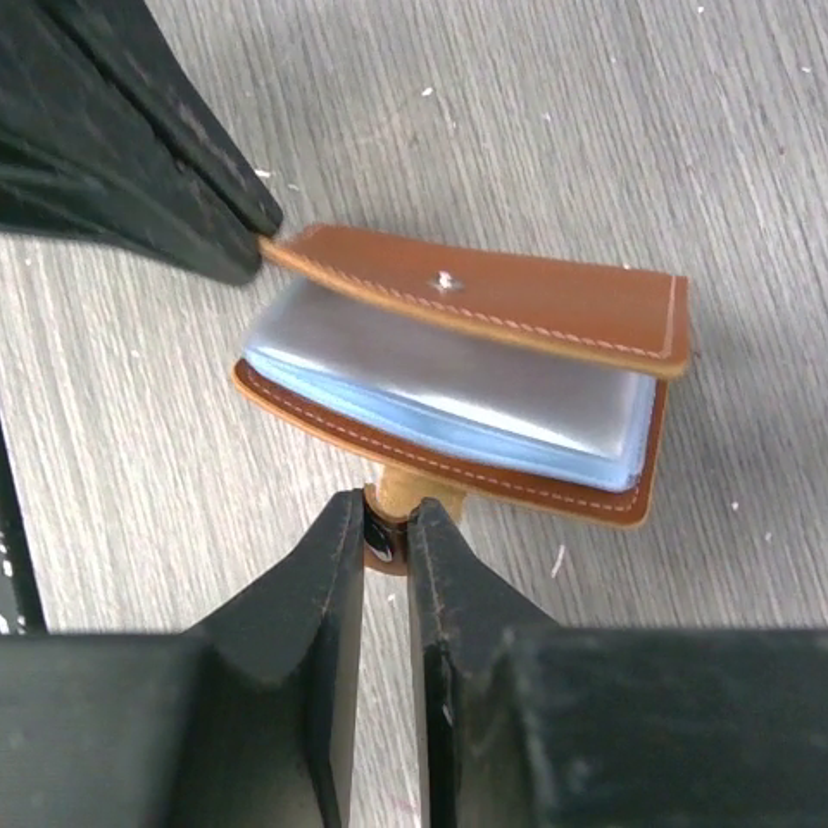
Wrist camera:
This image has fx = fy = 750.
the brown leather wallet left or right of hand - right
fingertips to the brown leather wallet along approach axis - 0.02 metres
